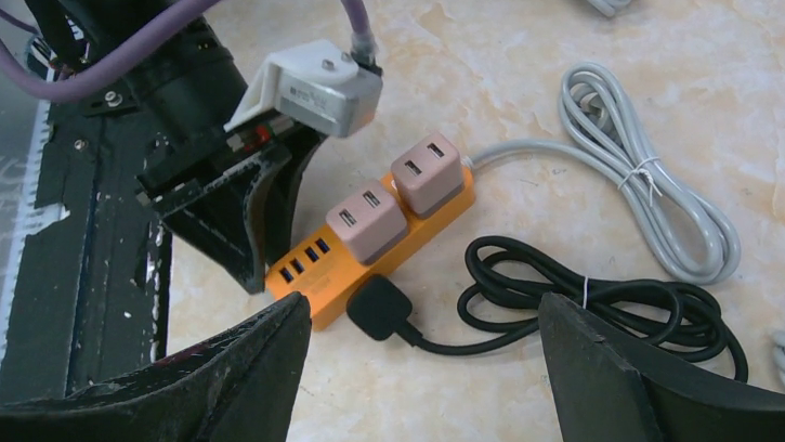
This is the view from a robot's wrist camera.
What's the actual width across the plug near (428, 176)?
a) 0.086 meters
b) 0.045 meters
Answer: b) 0.045 meters
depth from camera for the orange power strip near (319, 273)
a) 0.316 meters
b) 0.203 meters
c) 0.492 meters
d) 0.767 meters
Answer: a) 0.316 meters
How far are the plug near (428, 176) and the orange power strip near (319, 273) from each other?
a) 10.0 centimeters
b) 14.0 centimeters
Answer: a) 10.0 centimeters
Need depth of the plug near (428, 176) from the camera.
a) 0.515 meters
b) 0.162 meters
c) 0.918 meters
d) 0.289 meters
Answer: d) 0.289 meters
